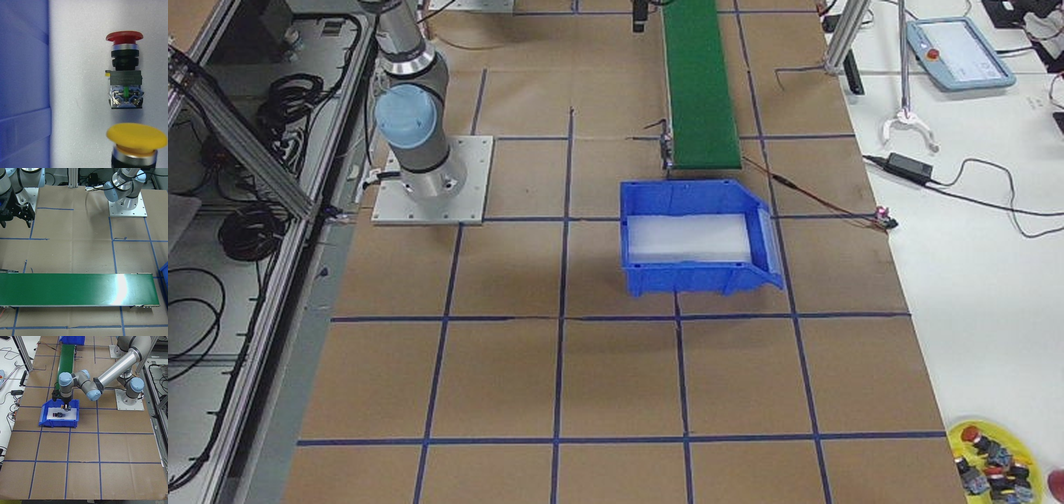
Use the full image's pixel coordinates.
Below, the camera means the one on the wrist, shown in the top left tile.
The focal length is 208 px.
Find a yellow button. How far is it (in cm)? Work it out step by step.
Pixel: (137, 137)
Endpoints: (106, 133), (167, 143)
Span in the image = sqrt((167 - 106)**2 + (143 - 133)**2) = 62 px
Real span ~ 4.1 cm
Depth = focal length * real span / span in the image = 208 * 4.1 / 62 = 13.8 cm
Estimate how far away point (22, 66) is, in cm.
18.1
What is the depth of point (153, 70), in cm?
23.8
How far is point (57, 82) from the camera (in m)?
0.242
